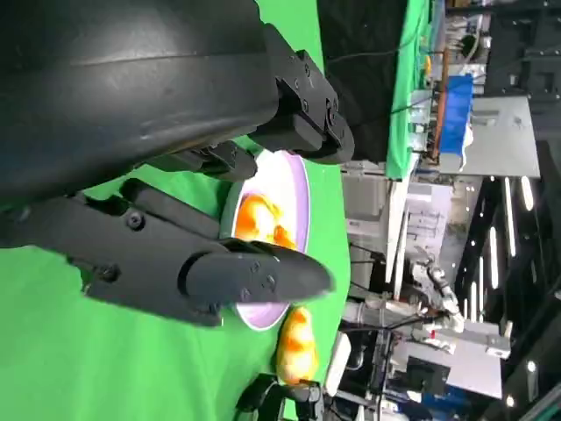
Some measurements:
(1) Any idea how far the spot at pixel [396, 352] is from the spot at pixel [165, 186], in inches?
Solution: approximately 138.5 in
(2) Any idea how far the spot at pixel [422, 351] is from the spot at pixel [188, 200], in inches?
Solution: approximately 136.0 in
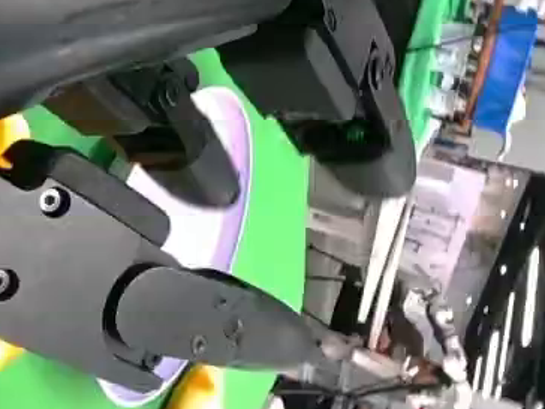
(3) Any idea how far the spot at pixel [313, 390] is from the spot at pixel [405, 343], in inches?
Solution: approximately 32.6 in
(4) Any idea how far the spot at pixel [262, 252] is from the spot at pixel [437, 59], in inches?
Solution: approximately 24.5 in
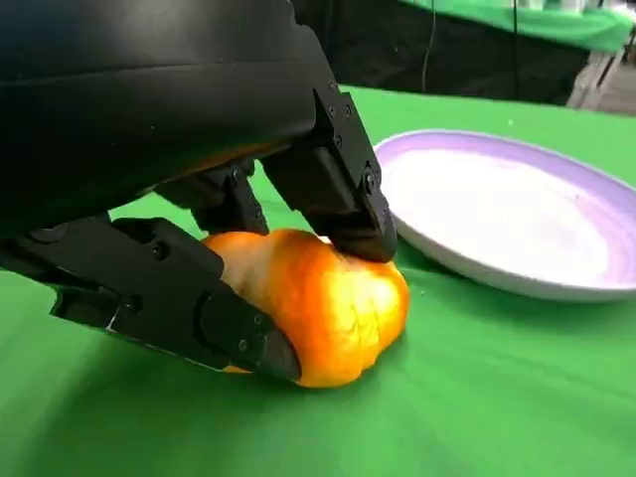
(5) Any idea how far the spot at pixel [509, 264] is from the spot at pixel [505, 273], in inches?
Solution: approximately 1.3 in
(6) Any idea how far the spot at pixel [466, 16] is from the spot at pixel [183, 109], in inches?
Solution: approximately 36.9 in
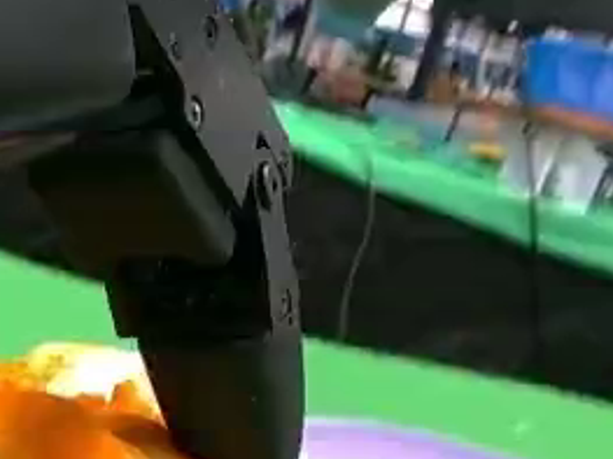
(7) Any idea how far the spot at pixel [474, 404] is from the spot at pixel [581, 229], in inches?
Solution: approximately 21.7 in
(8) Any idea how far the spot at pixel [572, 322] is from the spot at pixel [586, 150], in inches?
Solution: approximately 7.4 in
